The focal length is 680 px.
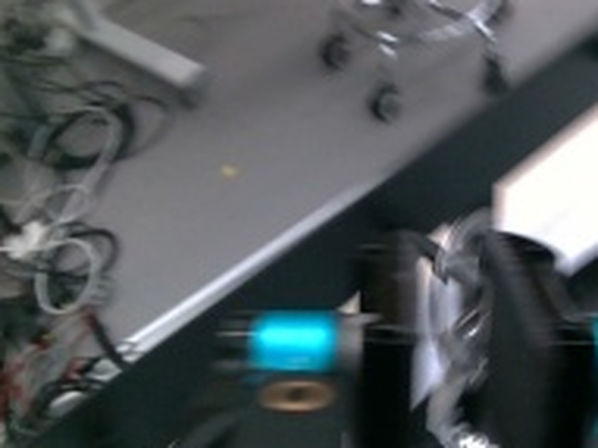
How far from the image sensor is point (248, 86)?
1555 mm

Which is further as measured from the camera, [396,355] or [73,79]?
[73,79]

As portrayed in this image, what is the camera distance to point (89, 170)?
149.5 centimetres

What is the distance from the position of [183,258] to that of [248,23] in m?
0.697

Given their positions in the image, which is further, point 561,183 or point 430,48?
point 430,48

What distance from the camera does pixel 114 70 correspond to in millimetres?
1703

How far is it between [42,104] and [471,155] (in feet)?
5.020

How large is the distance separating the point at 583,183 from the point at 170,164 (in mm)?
1179

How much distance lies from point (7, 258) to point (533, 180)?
3.968ft

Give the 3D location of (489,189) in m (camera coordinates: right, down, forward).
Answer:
(0.042, -0.008, 0.145)

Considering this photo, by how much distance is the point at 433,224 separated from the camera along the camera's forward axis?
0.438 ft

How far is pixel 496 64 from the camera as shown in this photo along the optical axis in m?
1.364

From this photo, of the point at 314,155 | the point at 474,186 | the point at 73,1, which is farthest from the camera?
the point at 73,1

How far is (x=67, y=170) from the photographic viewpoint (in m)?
1.512

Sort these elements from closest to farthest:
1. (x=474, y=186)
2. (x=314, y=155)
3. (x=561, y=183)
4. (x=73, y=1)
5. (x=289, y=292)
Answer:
(x=289, y=292) → (x=474, y=186) → (x=561, y=183) → (x=314, y=155) → (x=73, y=1)

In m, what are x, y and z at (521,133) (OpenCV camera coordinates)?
(0.048, -0.019, 0.142)

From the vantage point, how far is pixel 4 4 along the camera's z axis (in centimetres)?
191.3

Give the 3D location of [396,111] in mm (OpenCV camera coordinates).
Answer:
(202, -229, 1385)

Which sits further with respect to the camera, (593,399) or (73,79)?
(73,79)

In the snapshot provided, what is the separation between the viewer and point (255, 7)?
173.8 cm

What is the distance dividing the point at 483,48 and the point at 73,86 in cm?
95.1

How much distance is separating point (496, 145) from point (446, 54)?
4.572 feet

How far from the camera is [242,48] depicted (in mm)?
1647
